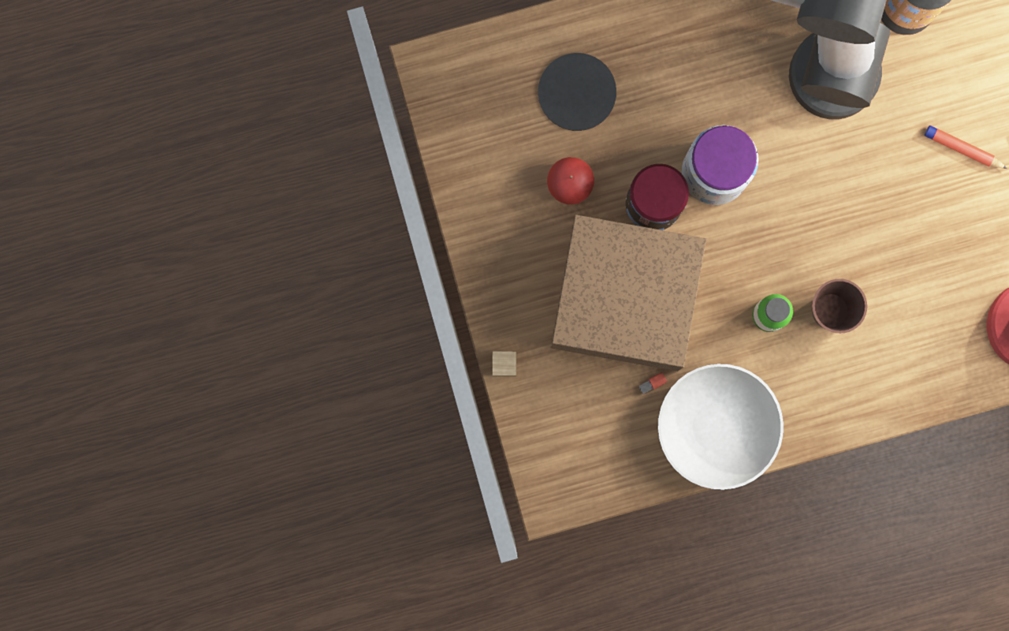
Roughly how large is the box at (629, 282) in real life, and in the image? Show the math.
Real size ≈ 17.1 cm
Endpoints: (616, 360), (640, 226)
Apparent size = sqrt((640 - 616)^2 + (360 - 226)^2) = 136 px
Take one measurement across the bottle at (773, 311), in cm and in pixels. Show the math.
Real size ≈ 5.5 cm
Endpoints: (754, 322), (791, 303)
Apparent size = sqrt((791 - 754)^2 + (322 - 303)^2) = 42 px
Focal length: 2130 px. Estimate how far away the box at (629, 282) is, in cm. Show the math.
Distance = focal length * real size / apparent size = 2130 * 17.1 / 136 = 267.8 cm
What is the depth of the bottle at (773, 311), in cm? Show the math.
Distance = focal length * real size / apparent size = 2130 * 5.5 / 42 = 278.9 cm
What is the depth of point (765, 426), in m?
2.737
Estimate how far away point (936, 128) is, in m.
2.774
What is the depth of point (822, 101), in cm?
275.5
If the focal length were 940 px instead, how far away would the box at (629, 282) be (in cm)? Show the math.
Distance = focal length * real size / apparent size = 940 * 17.1 / 136 = 118.2 cm
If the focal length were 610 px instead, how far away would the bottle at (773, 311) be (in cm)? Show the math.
Distance = focal length * real size / apparent size = 610 * 5.5 / 42 = 79.9 cm
